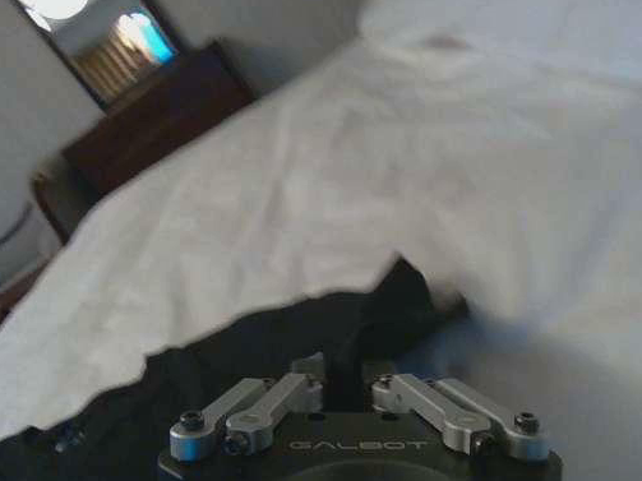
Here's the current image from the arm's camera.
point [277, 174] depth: 73.1 centimetres
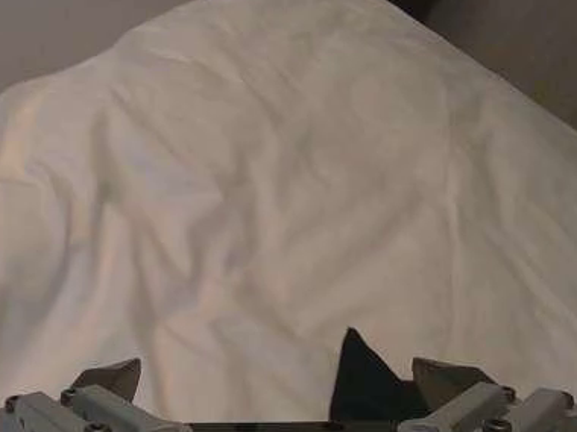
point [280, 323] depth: 39.9 centimetres
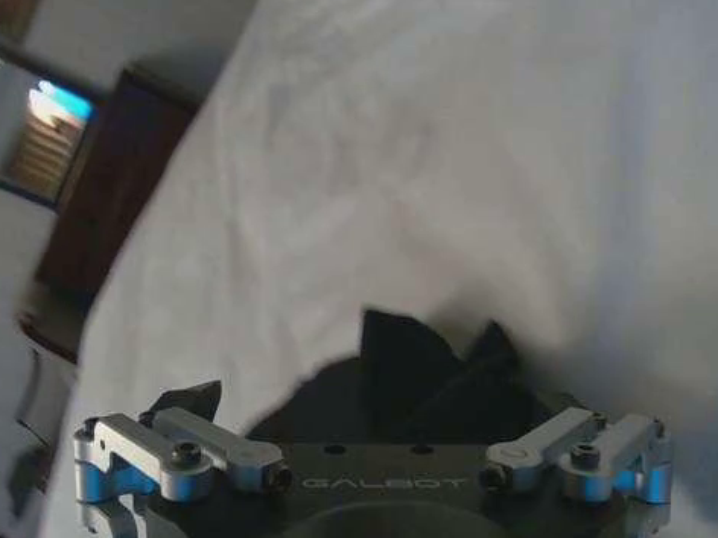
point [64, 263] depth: 288.0 centimetres
